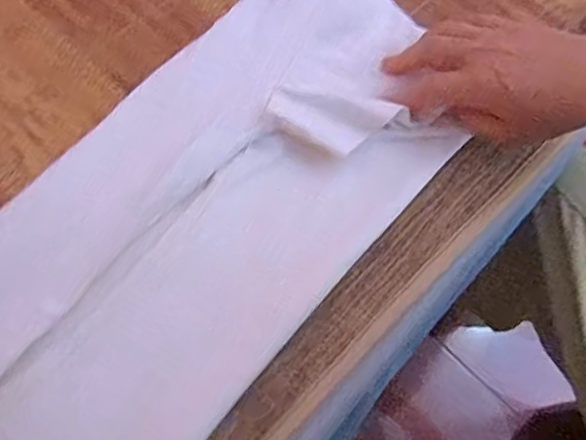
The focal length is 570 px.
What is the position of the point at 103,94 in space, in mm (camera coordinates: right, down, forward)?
(-142, -94, 415)

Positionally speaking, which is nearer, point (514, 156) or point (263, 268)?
point (263, 268)

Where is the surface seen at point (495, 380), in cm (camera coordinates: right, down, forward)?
(32.3, 25.7, 94.2)

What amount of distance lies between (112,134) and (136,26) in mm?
105

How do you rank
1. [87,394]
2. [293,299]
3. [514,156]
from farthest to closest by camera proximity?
[514,156] → [293,299] → [87,394]

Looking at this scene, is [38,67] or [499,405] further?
[499,405]

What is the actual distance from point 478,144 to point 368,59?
0.337 ft

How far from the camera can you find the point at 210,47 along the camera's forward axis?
0.424m

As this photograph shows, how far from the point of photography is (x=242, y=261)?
36.7 centimetres

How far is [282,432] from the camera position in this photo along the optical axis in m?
0.337

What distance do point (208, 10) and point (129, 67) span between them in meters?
0.084

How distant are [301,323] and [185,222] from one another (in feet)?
0.327

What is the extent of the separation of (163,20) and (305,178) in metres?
0.186

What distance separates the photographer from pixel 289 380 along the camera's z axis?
347 millimetres

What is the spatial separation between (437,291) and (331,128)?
0.135m

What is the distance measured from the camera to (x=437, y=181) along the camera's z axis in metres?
0.402

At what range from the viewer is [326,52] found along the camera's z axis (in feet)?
1.404

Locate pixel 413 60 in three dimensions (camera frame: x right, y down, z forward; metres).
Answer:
(0.084, -0.114, 0.410)

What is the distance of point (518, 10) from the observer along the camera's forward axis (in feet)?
1.577

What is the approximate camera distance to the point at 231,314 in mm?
356

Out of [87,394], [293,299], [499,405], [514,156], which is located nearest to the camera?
[87,394]

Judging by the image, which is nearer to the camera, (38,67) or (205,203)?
(205,203)

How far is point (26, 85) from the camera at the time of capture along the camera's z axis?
16.30 inches
